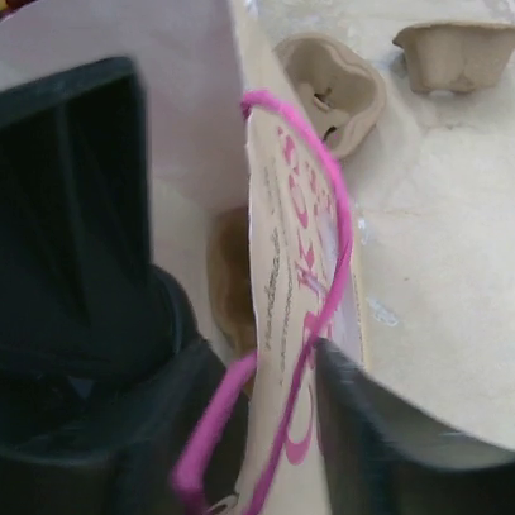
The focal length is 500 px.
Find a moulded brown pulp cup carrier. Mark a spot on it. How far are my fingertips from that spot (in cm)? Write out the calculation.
Where the fingertips would meet: at (258, 348), depth ~ 14.9 cm
Moulded brown pulp cup carrier: at (338, 87), depth ~ 43.3 cm
Ahead = object depth - fingertip depth = 43.3 - 14.9 = 28.4 cm
Right of the fingertips ~ 6.7 cm
Down from the fingertips ~ -19.3 cm
Distance = sqrt(ahead**2 + right**2 + down**2) = sqrt(28.4**2 + 6.7**2 + (-19.3)**2) = 35.0 cm
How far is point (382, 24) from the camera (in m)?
0.488
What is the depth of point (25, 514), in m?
0.050
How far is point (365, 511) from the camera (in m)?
0.090
